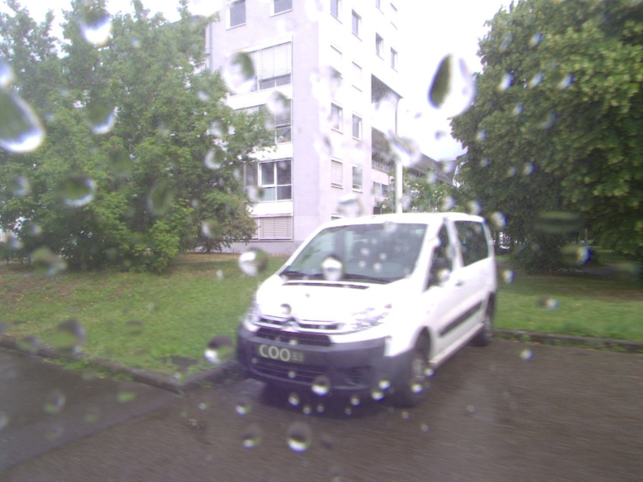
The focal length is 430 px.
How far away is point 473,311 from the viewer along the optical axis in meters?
5.45

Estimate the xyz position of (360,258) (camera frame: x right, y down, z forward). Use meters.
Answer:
(0.54, 0.23, 6.08)

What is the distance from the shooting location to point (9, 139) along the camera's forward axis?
9396 mm

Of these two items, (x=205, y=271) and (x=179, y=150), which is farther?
(x=205, y=271)

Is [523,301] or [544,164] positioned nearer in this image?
[523,301]

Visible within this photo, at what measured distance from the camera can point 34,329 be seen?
6.57 metres

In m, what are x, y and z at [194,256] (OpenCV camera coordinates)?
(-5.61, 0.64, 18.29)

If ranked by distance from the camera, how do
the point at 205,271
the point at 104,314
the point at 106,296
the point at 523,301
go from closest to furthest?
the point at 104,314, the point at 106,296, the point at 523,301, the point at 205,271

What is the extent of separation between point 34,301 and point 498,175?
16.8 meters

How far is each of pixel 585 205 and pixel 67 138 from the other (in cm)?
1242

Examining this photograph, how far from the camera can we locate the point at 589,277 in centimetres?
1828

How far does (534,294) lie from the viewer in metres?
12.2

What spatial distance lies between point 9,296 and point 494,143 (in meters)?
14.6

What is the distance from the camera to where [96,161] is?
8.75 metres

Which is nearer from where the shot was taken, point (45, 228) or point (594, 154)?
point (45, 228)

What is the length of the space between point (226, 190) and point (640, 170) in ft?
33.7

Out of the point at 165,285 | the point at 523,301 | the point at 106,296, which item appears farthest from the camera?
the point at 523,301

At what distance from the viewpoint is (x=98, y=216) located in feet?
34.4

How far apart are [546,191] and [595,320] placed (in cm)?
878

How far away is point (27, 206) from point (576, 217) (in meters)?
15.7

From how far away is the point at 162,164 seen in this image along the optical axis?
10427 millimetres

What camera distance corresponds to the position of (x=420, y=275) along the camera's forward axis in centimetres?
418

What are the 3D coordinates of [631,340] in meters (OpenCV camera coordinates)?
(4.35, 1.36, 6.38)
